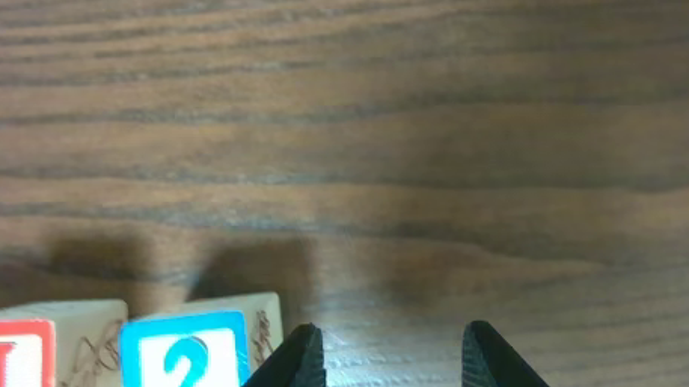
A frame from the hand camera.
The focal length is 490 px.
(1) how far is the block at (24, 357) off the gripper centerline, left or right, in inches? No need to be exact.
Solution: About 3 in left.
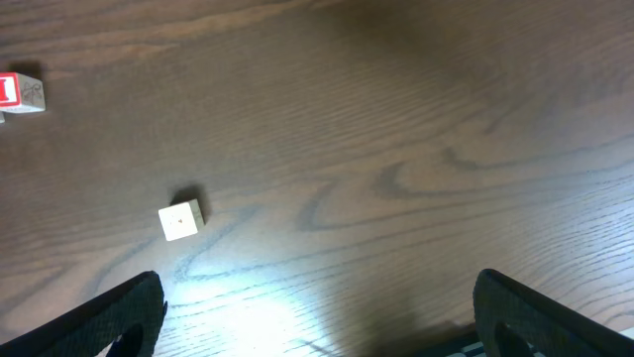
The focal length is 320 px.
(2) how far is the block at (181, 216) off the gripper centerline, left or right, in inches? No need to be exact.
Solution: About 5 in left.
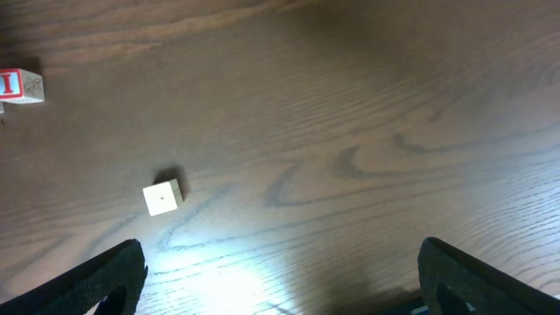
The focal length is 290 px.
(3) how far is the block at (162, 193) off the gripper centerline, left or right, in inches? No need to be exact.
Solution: About 5 in left.
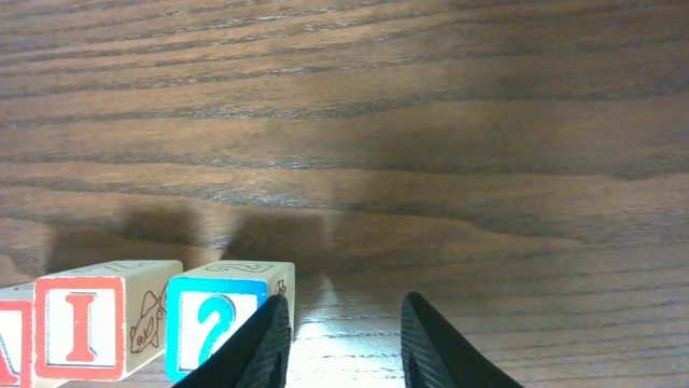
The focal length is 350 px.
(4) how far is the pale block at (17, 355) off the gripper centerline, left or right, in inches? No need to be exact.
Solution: About 4 in left.
